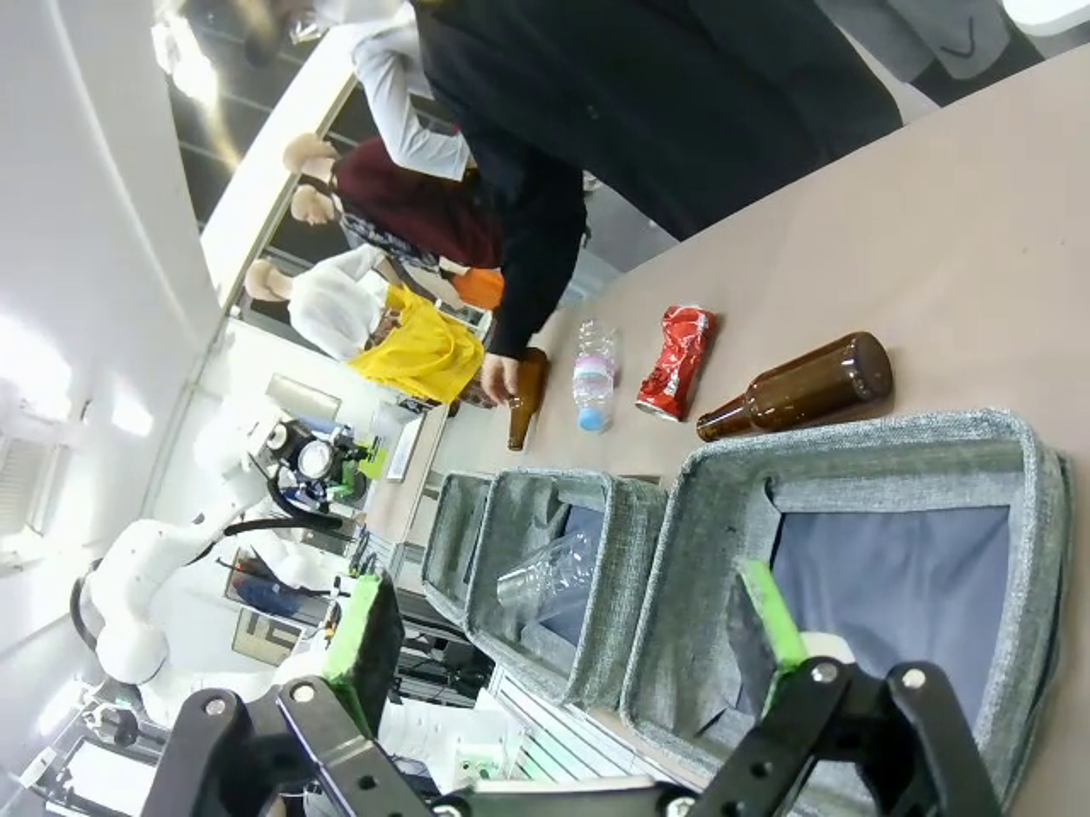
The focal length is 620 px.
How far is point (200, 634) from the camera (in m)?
4.937
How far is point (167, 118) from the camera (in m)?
2.657
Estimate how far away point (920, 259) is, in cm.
41.1
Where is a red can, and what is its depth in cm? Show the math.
Position in the image: (678, 359)
Opposite edges: (660, 415), (696, 307)
Size in pixels = √((696 − 660)² + (415 − 307)²) = 114 px
True size ≈ 12.3 cm
Distance = focal length × true size ÷ size in pixels = 620 × 12.3 ÷ 114 = 66.9 cm
